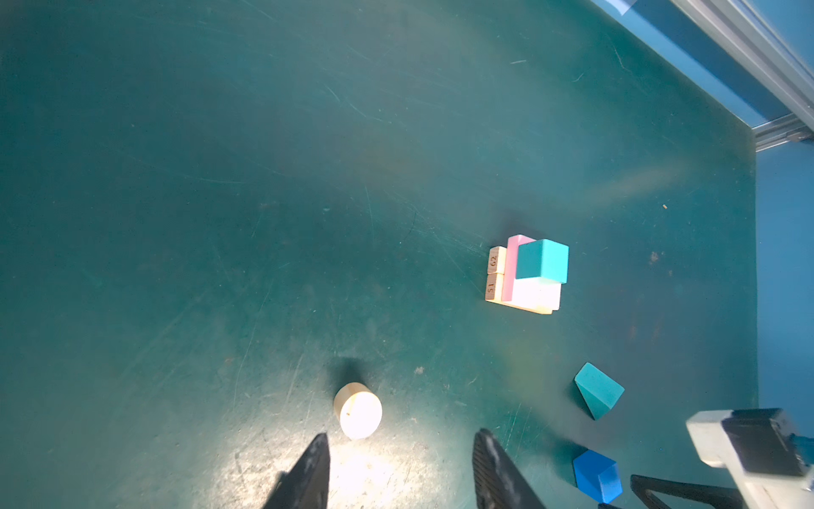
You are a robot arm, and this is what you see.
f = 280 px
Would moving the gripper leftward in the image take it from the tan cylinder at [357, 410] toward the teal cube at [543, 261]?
no
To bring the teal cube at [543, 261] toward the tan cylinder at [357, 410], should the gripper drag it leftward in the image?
yes
